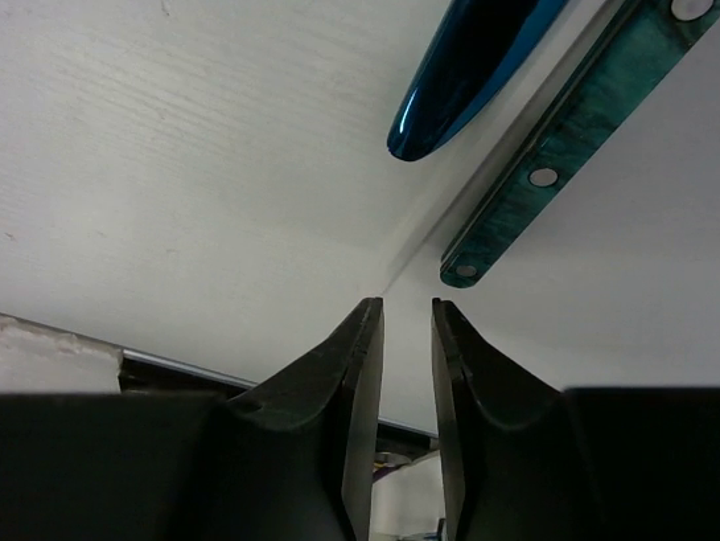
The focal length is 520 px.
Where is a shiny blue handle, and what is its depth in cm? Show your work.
Position in the image: (497, 27)
Edge pixels: (451, 1), (528, 53)
Apparent size = √((528 - 451)² + (53 - 1)²) = 93 px
Real size ≈ 1.7 cm
Distance from the camera = focal length · real size / apparent size = 520 · 1.7 / 93 = 9.5 cm
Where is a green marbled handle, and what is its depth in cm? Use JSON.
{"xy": [607, 106], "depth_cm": 10.1}
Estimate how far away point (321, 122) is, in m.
0.123
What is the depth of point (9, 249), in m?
0.199
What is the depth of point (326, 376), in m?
0.088
